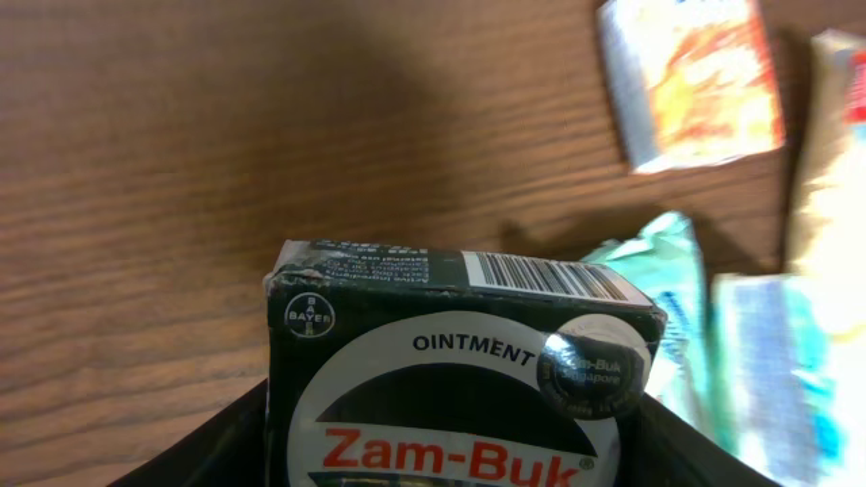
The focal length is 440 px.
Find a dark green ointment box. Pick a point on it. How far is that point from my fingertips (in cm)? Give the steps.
Where the fingertips would meet: at (432, 400), depth ≈ 9.5 cm
Dark green ointment box: at (462, 359), depth ≈ 6.8 cm
Forward = object depth − fingertip depth = 6.8 − 9.5 = -2.7 cm
Right of the fingertips ≈ 0.5 cm
Down from the fingertips ≈ -1.6 cm
Total distance = √(forward² + right² + down²) = √((-2.7)² + 0.5² + (-1.6)²) = 3.2 cm
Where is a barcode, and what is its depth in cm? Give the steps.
Pixel: (501, 271)
Edge pixels: (467, 267), (633, 286)
Span in the image = √((633 − 467)² + (286 − 267)²) = 167 px
True span ≈ 3.0 cm
Depth = focal length × true span ÷ span in the image = 440 × 3.0 ÷ 167 = 7.9 cm
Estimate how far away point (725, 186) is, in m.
0.194
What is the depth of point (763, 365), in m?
0.143
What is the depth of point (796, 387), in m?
0.137
